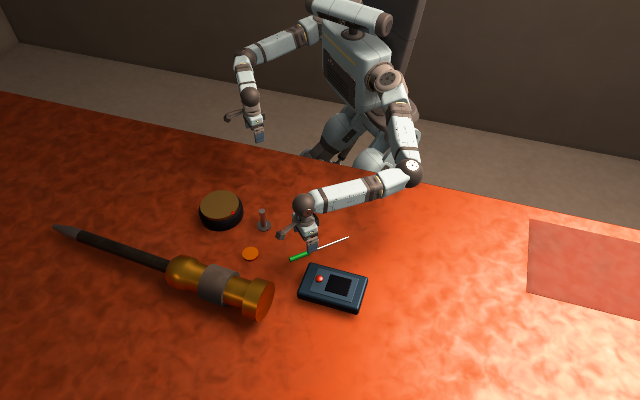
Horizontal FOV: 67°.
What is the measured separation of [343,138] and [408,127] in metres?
0.82

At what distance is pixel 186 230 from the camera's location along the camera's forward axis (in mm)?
1876

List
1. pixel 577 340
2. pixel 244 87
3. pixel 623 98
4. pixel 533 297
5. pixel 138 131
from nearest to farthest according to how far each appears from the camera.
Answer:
pixel 577 340 < pixel 533 297 < pixel 244 87 < pixel 138 131 < pixel 623 98

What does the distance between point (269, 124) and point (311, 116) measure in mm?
329

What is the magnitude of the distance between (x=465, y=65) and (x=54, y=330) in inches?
111.09

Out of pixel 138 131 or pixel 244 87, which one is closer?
pixel 244 87

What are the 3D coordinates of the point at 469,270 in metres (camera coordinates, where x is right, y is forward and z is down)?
(0.538, 1.745, 0.254)

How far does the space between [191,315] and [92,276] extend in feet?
1.36

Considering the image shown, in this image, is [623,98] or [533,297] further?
[623,98]

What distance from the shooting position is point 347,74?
80.36 inches

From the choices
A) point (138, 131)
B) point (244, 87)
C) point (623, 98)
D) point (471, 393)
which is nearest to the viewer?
point (471, 393)

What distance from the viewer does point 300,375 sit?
149.0 centimetres

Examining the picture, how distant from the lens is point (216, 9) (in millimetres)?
3550

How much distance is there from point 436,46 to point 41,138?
2401mm

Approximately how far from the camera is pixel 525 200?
311.4 cm

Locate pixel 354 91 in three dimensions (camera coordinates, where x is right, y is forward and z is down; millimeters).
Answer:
(145, 2043, -457)

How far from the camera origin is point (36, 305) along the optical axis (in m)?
1.66

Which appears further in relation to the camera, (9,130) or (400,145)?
(9,130)

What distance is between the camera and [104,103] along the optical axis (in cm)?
383.1

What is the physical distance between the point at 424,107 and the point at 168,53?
212.8 centimetres

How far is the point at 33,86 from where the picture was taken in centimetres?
399.2

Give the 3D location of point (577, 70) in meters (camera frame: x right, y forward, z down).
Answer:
(1.618, 3.046, -0.814)

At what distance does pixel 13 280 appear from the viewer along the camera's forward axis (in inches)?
67.99
